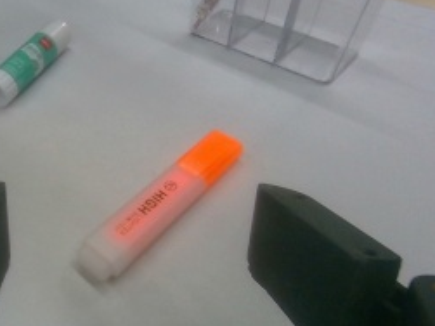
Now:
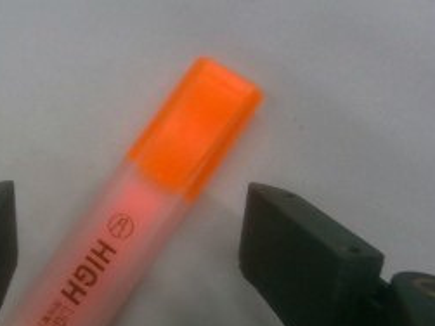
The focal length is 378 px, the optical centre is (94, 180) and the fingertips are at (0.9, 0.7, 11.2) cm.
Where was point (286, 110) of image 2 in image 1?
[257, 159]
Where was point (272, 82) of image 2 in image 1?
[250, 146]
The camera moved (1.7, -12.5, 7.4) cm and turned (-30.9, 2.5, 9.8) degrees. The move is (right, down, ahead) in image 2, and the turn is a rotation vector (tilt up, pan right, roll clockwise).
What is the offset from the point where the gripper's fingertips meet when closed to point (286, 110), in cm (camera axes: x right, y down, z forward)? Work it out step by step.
In image 1: (257, 159)
Lens distortion: small
Without the rotation = (257, 159) rotated by (30.9, -2.5, -9.8) degrees = (245, -107)
Disparity in y = -107 - 110 = -217 px
Pixels from centre = -107 - 180 = -287 px
Depth = (focal length * move down - pixels from centre * move ahead) / disparity = (378 * (-12.5) - (-287) * 7.4) / (-217) = (-4725 - (-2123.8)) / (-217) = -2601.2 / (-217) = 12.0 cm
Right of the camera = (x - centre x) * depth / focal length = (286 - 94) * 12.0 / 378 = 6.1 cm
Down from the camera = (y - centre y) * depth / focal length = (110 - 180) * 12.0 / 378 = -2.2 cm
Offset = (right, down, depth) - fingertips = (6.1, -2.2, 12.0) - (0.9, 0.7, 11.2) = (5.2, -2.9, 0.8) cm
Between the fingers? no
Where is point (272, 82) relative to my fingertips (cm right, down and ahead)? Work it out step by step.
In image 1: (250, 146)
Lens distortion: small
Without the rotation = (250, 146) rotated by (30.9, -2.5, -9.8) degrees = (237, -126)
Disparity in y = -126 - 82 = -208 px
Pixels from centre = -126 - 180 = -306 px
Depth = (focal length * move down - pixels from centre * move ahead) / disparity = (378 * (-12.5) - (-306) * 7.4) / (-208) = (-4725 - (-2264.4)) / (-208) = -2460.6 / (-208) = 11.8 cm
Right of the camera = (x - centre x) * depth / focal length = (272 - 94) * 11.8 / 378 = 5.6 cm
Down from the camera = (y - centre y) * depth / focal length = (82 - 180) * 11.8 / 378 = -3.1 cm
Offset = (right, down, depth) - fingertips = (5.6, -3.1, 11.8) - (0.9, 0.7, 11.2) = (4.7, -3.8, 0.6) cm
Between the fingers? no
